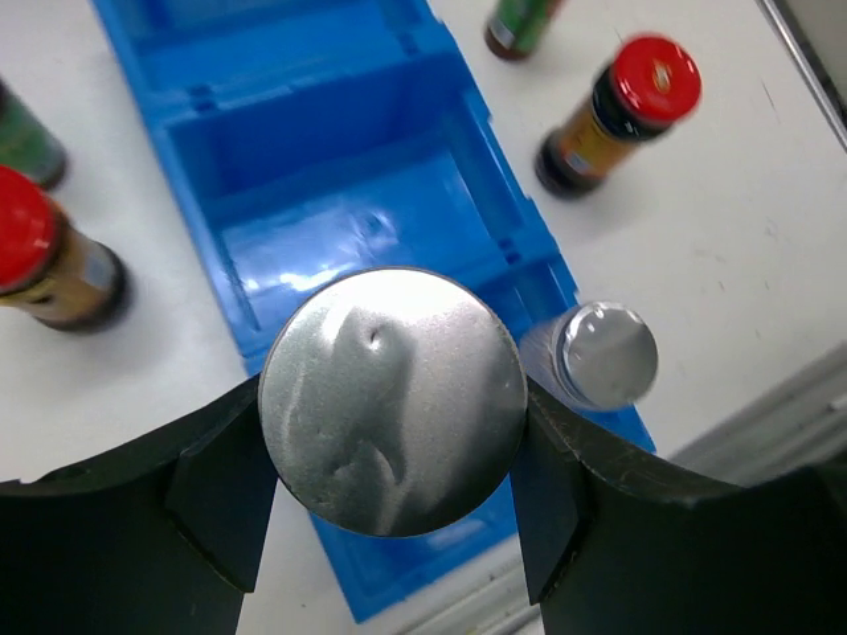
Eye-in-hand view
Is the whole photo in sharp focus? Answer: No, much of the photo looks somewhat soft or blurry.
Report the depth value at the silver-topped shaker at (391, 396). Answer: about 0.110m
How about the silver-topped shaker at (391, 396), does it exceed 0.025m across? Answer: yes
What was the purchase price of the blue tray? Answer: The price of the blue tray cannot be determined from the photo.
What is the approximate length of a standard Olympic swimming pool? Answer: Fifty metres.
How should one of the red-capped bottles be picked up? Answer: Grip it gently around its body, keeping it upright.
